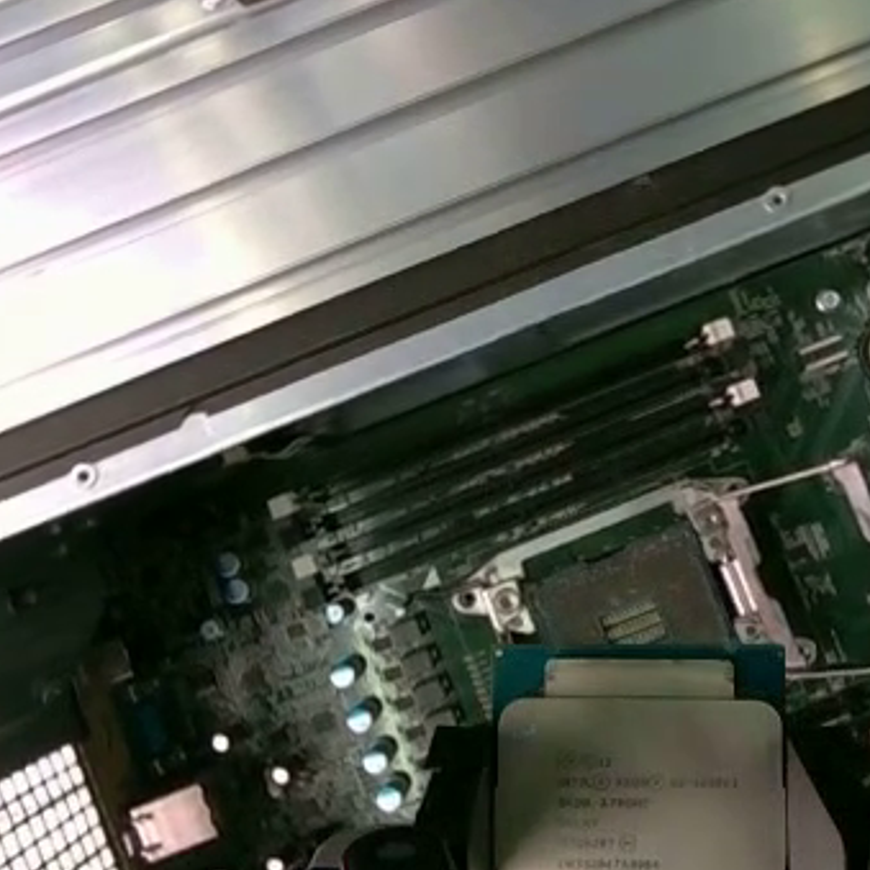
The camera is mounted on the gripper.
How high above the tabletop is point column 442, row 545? Approximately 2.6 centimetres.
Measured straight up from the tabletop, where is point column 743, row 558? Approximately 3.4 centimetres.
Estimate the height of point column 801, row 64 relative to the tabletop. Approximately 0.0 centimetres.
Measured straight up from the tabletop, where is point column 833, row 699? Approximately 2.6 centimetres.
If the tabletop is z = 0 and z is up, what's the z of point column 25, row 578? Approximately 10.7 centimetres.
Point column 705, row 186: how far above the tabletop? Approximately 17.3 centimetres.
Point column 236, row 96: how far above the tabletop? Approximately 0.0 centimetres.
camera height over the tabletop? Approximately 35.9 centimetres.
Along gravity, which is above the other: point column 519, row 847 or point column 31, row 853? Point column 519, row 847.
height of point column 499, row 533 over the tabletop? Approximately 2.6 centimetres.
